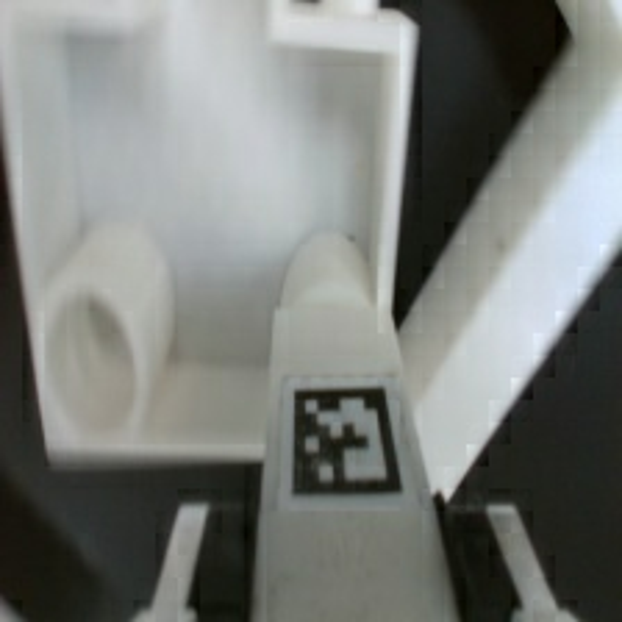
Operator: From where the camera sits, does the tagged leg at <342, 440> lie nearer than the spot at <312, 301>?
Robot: yes
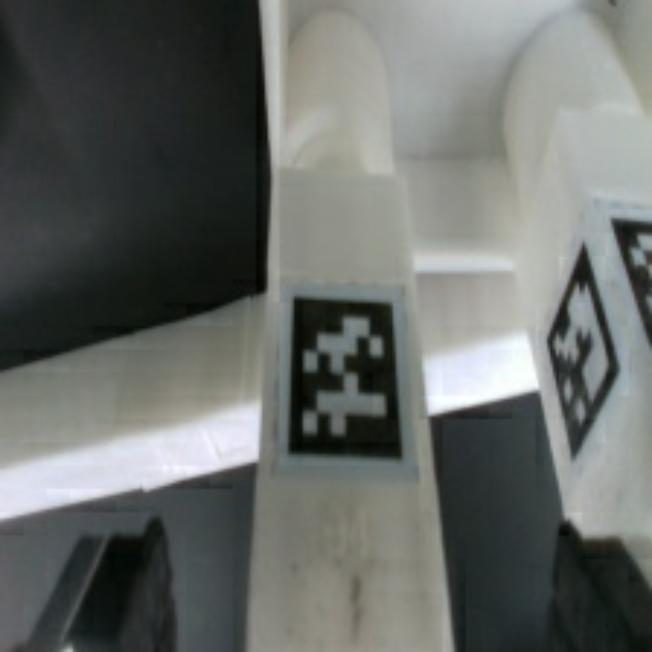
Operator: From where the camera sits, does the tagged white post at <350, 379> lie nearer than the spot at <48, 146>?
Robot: yes
